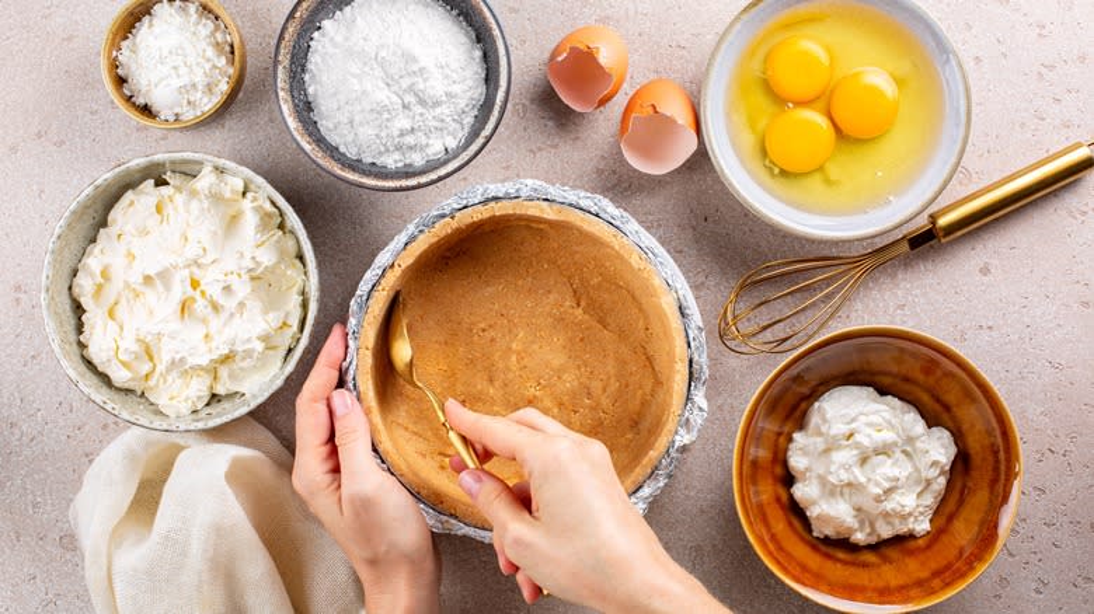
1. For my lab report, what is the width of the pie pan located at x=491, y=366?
201 mm.
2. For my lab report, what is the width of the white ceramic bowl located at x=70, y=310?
156 mm.
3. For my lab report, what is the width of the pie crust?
189 mm.
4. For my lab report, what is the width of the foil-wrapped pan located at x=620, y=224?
207 mm.
